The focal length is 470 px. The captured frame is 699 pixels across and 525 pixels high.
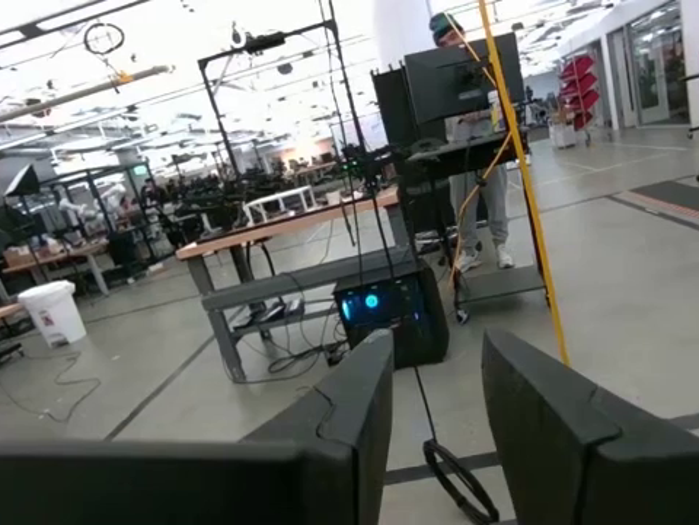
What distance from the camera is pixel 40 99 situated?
557.3 centimetres

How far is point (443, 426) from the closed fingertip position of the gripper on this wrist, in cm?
179.0

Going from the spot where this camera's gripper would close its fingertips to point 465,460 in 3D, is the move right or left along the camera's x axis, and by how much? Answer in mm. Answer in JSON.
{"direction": "right", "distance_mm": 370}

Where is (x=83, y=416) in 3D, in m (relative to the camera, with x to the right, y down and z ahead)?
(-1.560, 0.907, 2.890)

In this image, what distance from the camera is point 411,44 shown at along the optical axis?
3557 mm

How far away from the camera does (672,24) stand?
5.682 m

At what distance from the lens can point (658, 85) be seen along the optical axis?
5.886 meters

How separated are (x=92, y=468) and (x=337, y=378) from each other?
4.4cm

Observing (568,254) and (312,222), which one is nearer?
(312,222)

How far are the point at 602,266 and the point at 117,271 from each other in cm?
584.9

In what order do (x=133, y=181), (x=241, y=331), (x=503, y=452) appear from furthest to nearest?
(x=133, y=181), (x=241, y=331), (x=503, y=452)

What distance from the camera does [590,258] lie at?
2.918m

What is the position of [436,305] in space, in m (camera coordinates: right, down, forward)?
(0.420, 0.206, 2.241)

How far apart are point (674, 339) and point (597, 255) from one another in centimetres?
116.8

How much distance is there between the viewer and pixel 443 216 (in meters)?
2.661

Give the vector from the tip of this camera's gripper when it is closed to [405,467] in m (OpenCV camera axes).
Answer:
(0.176, 0.688, 1.501)

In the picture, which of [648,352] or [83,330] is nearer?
[648,352]

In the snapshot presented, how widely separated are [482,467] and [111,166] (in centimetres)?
563.8

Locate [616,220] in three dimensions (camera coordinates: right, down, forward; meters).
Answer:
(2.069, -0.322, 3.475)

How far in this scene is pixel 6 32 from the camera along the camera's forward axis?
16.461ft

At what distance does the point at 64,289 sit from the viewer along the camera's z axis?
4.494 metres

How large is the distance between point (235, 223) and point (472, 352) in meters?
1.472

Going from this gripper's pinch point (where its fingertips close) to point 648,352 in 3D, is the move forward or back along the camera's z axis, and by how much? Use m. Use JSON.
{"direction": "forward", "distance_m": 1.710}

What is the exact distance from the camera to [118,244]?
619.6cm

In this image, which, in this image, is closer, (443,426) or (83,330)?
(443,426)

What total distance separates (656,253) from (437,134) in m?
1.553

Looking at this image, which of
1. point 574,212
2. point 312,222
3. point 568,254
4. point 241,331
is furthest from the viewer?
point 574,212
